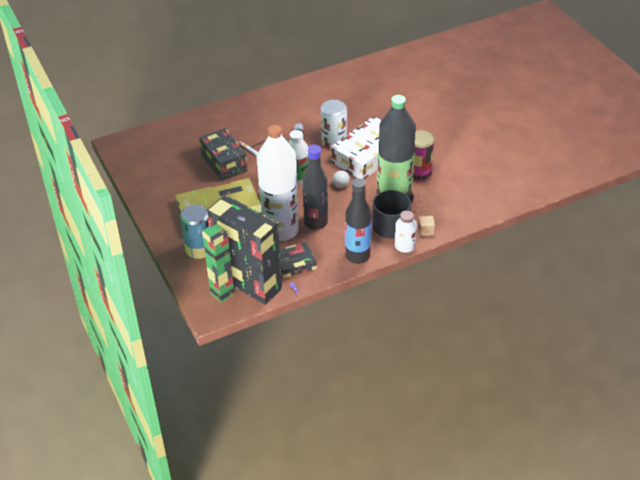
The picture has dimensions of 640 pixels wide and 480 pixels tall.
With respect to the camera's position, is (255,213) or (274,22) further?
(274,22)

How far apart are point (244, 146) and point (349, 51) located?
5.243ft

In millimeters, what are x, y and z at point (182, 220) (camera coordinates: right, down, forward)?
(-318, -45, 2414)

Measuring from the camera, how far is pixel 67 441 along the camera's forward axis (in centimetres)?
293.5

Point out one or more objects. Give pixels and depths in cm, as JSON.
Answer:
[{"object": "bottle", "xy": [315, 191], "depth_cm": 246.5}]

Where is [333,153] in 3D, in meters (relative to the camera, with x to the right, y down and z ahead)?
(0.035, -0.224, 2.703)

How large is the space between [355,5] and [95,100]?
120.8 cm

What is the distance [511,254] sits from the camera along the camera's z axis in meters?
3.424

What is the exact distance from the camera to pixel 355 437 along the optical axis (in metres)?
2.930

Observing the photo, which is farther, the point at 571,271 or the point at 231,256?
the point at 571,271

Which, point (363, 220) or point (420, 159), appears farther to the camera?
point (420, 159)

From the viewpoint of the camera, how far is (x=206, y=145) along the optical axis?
268.8 centimetres

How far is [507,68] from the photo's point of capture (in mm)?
3012

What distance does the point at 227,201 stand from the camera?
231.2cm

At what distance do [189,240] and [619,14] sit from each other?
105.77 inches

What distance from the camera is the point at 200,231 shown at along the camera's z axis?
95.47 inches

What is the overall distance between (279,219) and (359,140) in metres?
0.369

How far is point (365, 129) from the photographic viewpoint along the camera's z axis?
2.738m
